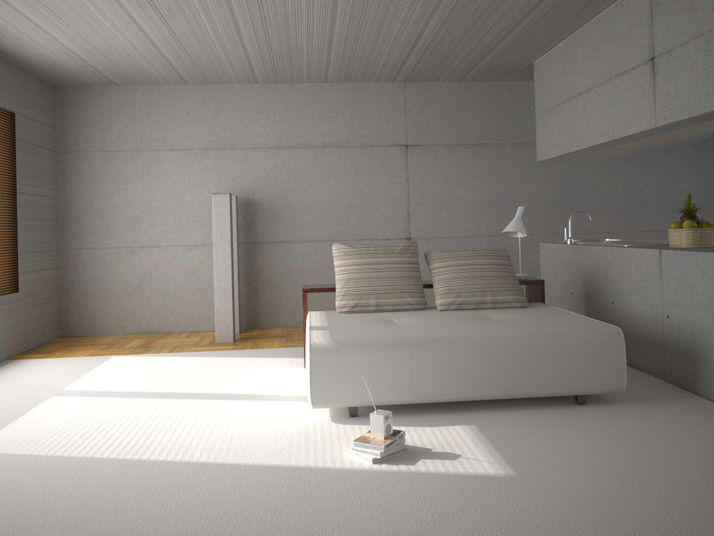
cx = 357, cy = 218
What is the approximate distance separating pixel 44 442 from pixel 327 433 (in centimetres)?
173

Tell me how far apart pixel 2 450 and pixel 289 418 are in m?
1.71

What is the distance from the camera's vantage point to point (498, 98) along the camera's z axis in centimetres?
820

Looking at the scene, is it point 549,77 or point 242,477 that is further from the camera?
point 549,77

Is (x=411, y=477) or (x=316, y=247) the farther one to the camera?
(x=316, y=247)

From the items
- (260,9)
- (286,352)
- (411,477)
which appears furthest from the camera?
(286,352)

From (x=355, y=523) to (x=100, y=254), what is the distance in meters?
6.13

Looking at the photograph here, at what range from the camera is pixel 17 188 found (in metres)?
6.66

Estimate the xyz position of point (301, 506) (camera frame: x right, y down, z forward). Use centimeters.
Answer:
(-25, 130, 279)

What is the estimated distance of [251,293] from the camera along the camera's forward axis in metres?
7.90

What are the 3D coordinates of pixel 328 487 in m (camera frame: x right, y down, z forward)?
(-0.14, 1.30, 2.98)

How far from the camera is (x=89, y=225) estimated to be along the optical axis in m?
7.75

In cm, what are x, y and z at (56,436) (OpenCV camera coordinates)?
(-188, 136, 386)

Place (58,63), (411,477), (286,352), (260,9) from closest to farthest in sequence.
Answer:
(411,477), (260,9), (286,352), (58,63)

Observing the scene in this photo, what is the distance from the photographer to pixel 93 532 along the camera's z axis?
2600mm

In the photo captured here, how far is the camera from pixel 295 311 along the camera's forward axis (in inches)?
312

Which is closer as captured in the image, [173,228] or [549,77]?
[549,77]

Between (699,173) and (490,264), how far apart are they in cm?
466

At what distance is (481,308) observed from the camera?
527 centimetres

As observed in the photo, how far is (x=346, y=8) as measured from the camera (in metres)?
5.32

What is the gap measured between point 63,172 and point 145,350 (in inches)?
106

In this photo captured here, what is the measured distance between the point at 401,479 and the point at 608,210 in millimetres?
6273

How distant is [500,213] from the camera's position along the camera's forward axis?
8171 mm
